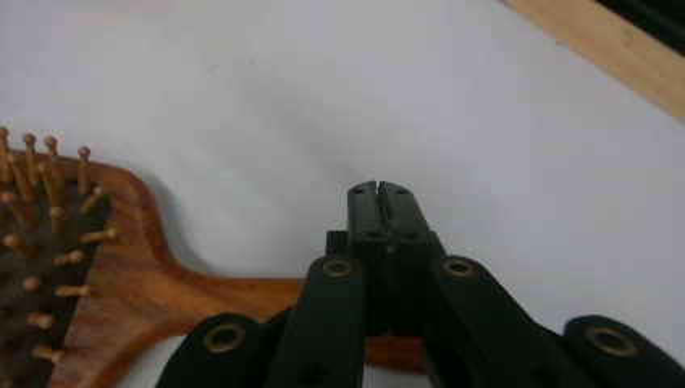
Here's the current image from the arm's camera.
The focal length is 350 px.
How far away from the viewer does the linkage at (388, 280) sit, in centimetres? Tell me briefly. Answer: Roughly 7.6 cm.
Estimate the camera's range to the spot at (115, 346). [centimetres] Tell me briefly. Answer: I'd say 9.5 cm.
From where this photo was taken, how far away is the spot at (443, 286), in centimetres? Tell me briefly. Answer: It's roughly 6.4 cm from the lens.
